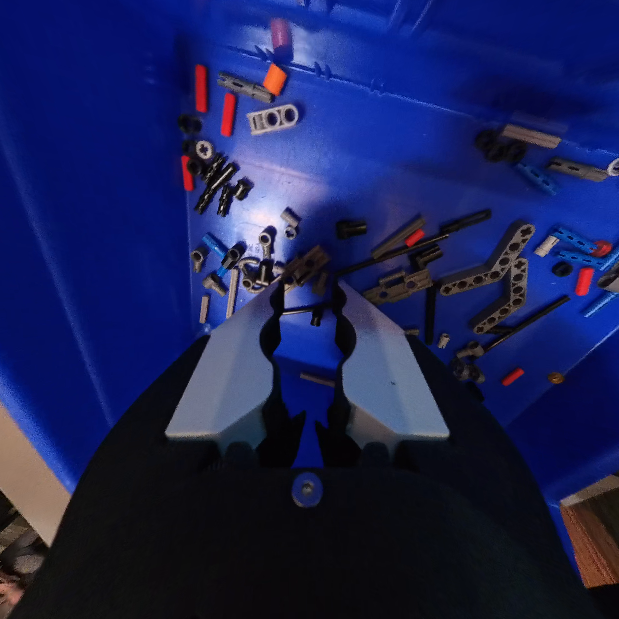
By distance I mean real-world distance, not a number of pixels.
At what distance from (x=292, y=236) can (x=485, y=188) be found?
97mm

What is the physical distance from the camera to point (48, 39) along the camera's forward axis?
68 mm

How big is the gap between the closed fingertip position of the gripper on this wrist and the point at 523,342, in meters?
0.145

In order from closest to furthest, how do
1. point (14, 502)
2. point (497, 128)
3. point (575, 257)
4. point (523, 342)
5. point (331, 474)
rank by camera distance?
1. point (331, 474)
2. point (497, 128)
3. point (575, 257)
4. point (523, 342)
5. point (14, 502)

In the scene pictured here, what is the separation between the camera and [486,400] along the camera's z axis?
0.662ft

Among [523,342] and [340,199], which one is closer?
[340,199]

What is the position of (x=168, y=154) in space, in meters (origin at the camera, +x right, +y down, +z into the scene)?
(-0.066, -0.072, 0.121)

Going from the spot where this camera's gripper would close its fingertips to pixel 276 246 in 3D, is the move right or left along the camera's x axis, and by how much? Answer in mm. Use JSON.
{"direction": "left", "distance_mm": 19}

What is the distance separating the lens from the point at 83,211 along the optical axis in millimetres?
90

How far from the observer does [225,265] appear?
15.4cm

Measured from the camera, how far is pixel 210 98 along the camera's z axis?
11.8 cm

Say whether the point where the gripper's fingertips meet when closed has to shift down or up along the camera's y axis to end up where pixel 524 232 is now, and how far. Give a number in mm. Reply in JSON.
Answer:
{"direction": "up", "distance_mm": 22}

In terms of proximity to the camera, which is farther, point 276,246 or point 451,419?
point 276,246

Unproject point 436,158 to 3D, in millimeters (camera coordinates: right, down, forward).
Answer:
(59, -70, 120)

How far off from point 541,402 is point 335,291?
18.7 centimetres

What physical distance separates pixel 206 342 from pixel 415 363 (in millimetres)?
70

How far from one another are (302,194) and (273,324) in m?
0.074

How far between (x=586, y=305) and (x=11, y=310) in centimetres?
26.0

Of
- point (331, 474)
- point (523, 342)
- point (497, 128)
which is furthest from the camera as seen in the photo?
point (523, 342)

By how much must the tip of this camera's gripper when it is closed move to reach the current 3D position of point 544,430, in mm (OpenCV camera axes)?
(167, 101, 33)

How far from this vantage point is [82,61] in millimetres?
77

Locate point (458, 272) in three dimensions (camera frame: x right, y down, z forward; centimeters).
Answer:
(8.5, -2.1, 14.8)

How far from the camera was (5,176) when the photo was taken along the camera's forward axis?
0.068 meters

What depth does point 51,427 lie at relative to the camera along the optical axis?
10.2 cm

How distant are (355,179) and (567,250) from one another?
11.7 centimetres

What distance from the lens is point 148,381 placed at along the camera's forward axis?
0.157m
